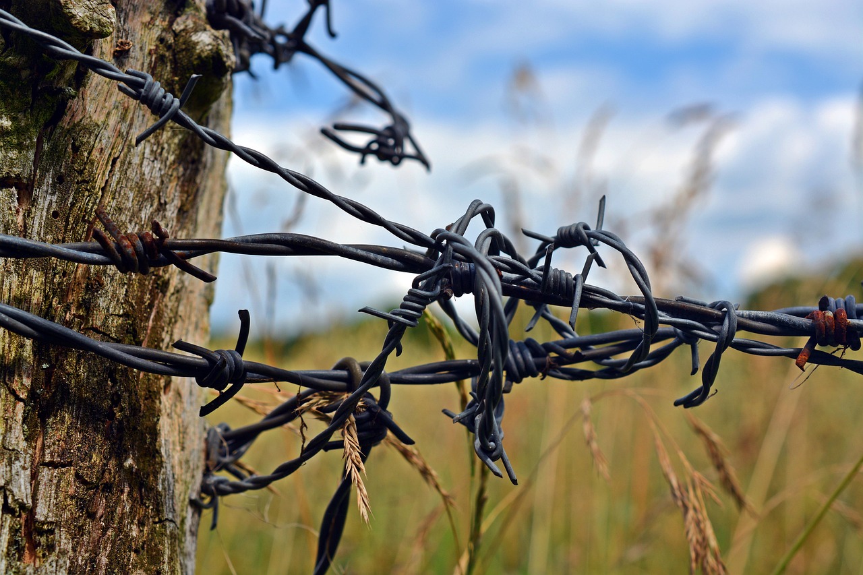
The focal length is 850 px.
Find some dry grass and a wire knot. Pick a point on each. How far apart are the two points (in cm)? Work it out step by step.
Dry grass: at (356, 466), depth ≈ 24.0 cm
Wire knot: at (141, 249), depth ≈ 22.1 cm
Offset in the image plane ≈ 8.1 cm
Depth offset = 24.0 - 22.1 = 1.9 cm
Distance = √(offset in the image plane² + depth offset²) = √(8.1² + 1.9²) = 8.3 cm
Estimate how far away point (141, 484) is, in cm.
25.5
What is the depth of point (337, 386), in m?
0.261
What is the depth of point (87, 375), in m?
0.240
